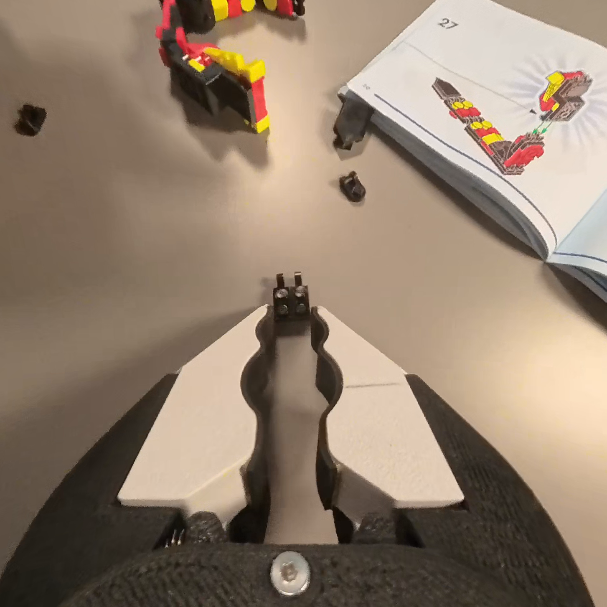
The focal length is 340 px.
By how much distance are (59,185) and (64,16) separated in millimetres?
100

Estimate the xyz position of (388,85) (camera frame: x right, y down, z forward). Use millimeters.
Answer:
(42, -108, 185)

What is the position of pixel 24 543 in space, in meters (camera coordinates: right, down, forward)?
(-0.048, 0.041, 0.052)

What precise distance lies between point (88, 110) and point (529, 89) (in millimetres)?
221

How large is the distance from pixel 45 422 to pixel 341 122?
0.634 feet

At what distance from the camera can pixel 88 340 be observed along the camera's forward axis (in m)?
0.15

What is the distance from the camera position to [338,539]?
13.0 centimetres

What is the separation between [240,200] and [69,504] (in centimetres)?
14.3

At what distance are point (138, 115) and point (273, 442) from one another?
6.89 inches

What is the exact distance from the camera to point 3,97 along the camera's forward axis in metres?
0.18

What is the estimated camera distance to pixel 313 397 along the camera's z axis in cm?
14.6

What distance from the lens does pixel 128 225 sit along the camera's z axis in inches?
6.44

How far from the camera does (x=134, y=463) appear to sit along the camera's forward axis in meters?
0.07

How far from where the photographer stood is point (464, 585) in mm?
45

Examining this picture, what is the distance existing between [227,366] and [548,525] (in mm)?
79

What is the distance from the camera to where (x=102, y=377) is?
0.469ft

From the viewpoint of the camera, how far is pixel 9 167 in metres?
0.17

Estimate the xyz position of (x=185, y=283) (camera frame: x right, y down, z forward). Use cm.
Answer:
(-5.6, -0.8, 15.7)
